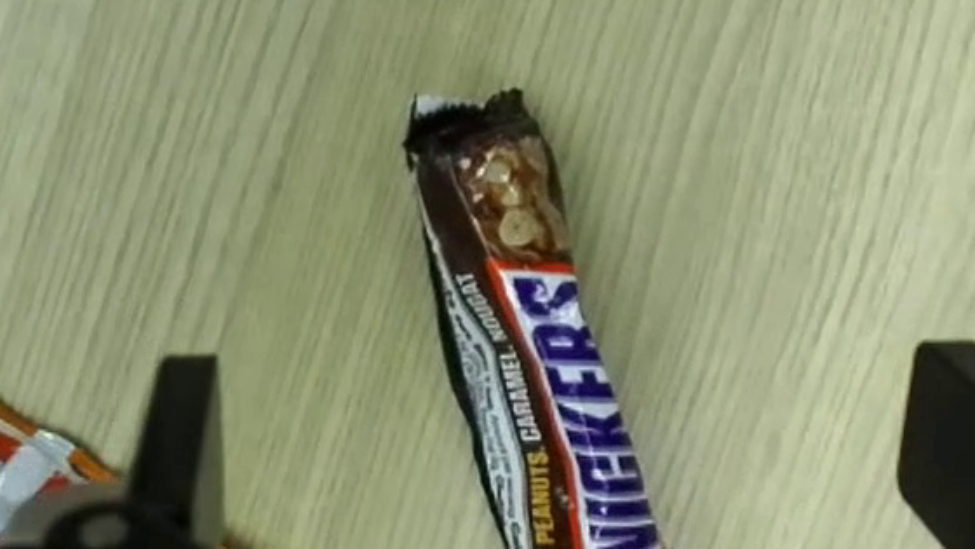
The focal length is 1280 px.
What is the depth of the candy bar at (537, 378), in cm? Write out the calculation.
Actual span ~ 3.3 cm
Opposite edges: (457, 402), (602, 360)
Span in pixels = sqrt((602 - 457)**2 + (402 - 360)**2) = 151 px
Depth = focal length * actual span / span in pixels = 1280 * 3.3 / 151 = 28.0 cm
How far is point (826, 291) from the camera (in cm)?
28.3
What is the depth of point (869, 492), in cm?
28.3
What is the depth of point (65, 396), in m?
0.301
